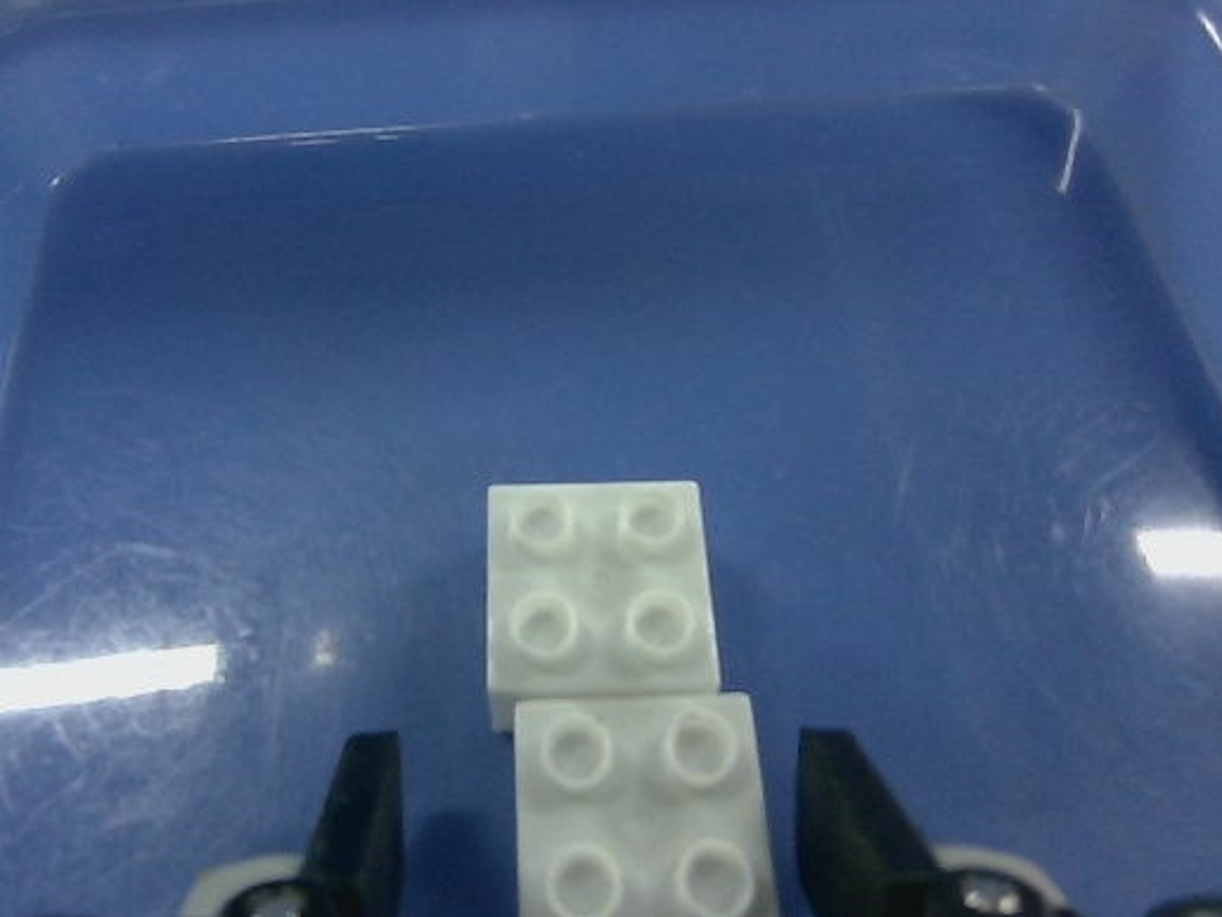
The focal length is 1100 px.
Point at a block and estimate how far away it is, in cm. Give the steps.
Location: (640, 790)
Endpoints: (517, 833), (765, 826)
Size in the image = sqrt((765 - 517)^2 + (833 - 826)^2) = 248 px
Actual size ≈ 3.1 cm
Distance from the camera = focal length * actual size / size in the image = 1100 * 3.1 / 248 = 13.8 cm
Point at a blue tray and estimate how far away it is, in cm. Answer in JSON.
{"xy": [860, 226], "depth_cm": 21.8}
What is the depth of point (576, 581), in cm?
15.7
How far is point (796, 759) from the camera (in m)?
0.163
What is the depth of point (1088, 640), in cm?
17.1
